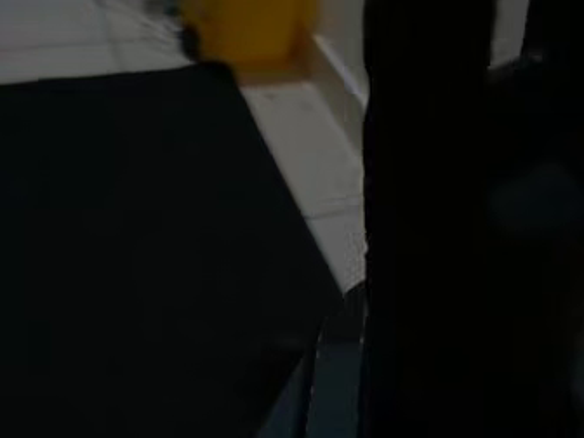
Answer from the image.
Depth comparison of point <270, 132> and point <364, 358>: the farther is point <270, 132>.
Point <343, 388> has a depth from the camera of 7.8 cm.
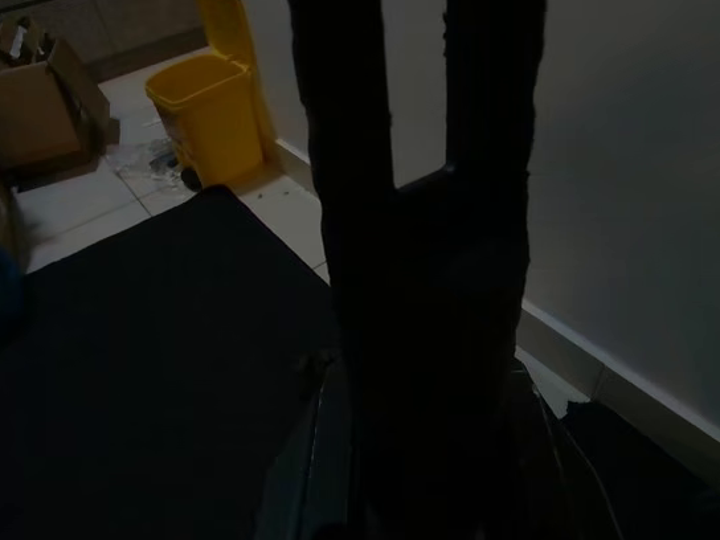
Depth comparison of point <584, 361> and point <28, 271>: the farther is point <28, 271>.
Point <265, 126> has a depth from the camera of 126.2 cm.
